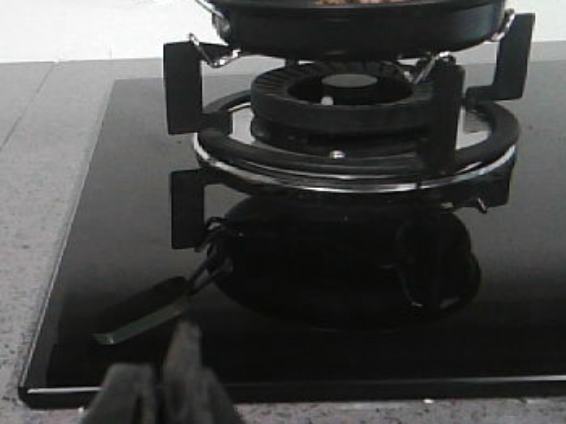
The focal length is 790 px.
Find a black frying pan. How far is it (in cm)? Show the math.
Location: (270, 23)
Endpoints: (211, 12), (503, 12)
Size in the image = 503 - 211 = 292 px
Actual size ≈ 13.9 cm
Distance from the camera = focal length × actual size / size in the image = 790 × 13.9 / 292 = 37.6 cm
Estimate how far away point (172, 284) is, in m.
0.312
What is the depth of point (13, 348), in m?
0.280
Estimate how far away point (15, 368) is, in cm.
26.9
